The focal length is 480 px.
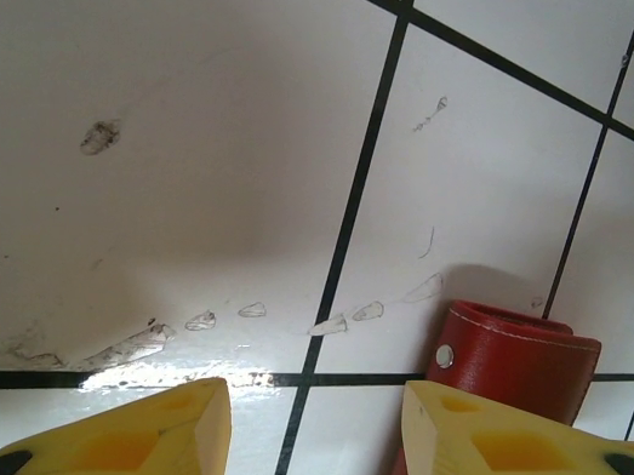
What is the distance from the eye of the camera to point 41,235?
9.1 cm

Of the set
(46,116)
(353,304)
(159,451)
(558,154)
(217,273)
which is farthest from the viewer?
(558,154)

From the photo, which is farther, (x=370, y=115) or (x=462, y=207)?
(x=462, y=207)

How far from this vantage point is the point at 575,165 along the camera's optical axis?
0.17m

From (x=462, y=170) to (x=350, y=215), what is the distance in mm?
41

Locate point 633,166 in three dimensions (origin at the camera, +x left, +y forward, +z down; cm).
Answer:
(-12.4, 18.8, -2.8)

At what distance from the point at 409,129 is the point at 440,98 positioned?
1.3 centimetres

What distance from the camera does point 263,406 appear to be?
12.7 cm

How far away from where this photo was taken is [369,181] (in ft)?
0.41

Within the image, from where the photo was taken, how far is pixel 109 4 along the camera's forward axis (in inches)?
3.44

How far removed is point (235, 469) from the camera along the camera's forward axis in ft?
0.42

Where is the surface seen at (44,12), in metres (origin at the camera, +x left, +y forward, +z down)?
(0.048, 0.083, -0.040)

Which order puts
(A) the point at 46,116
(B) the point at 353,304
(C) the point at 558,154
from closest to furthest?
(A) the point at 46,116, (B) the point at 353,304, (C) the point at 558,154

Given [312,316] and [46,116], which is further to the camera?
[312,316]

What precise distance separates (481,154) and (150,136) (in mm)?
97

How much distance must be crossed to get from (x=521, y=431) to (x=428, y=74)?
0.303 ft

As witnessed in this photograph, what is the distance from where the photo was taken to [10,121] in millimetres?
84

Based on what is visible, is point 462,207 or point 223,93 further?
point 462,207

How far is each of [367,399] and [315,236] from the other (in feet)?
0.18

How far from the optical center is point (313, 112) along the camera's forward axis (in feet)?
0.37

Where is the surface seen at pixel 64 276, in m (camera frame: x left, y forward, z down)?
(0.050, 0.095, 0.008)

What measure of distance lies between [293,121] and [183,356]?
0.199 ft

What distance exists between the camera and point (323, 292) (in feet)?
0.42
